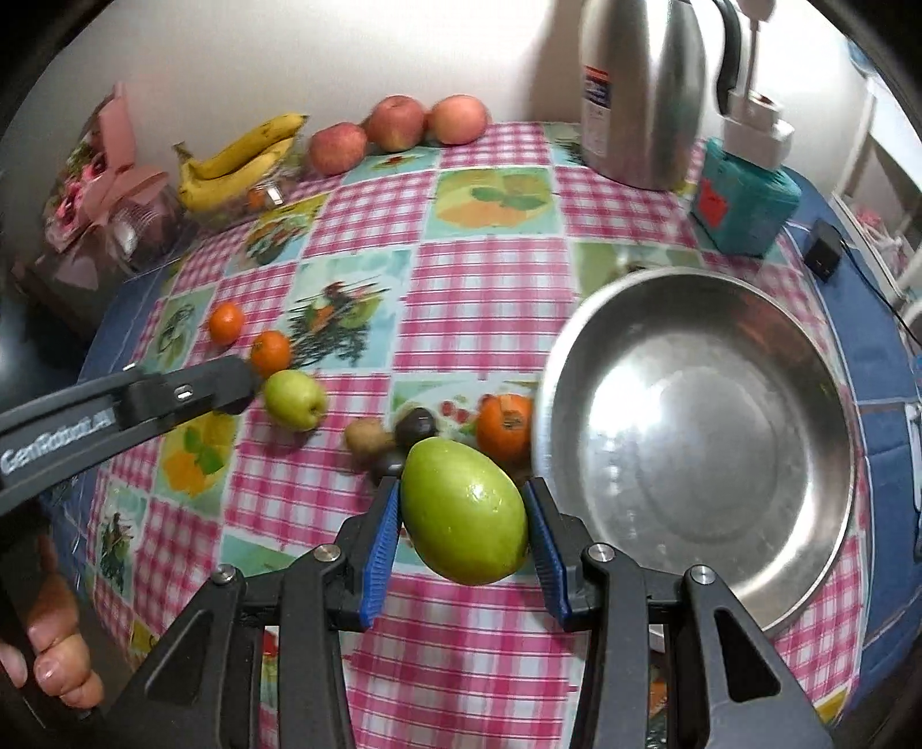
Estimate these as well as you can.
Question: Does the green fruit @ <465, 521> fit in 0.02 m of space side to side?
Answer: No

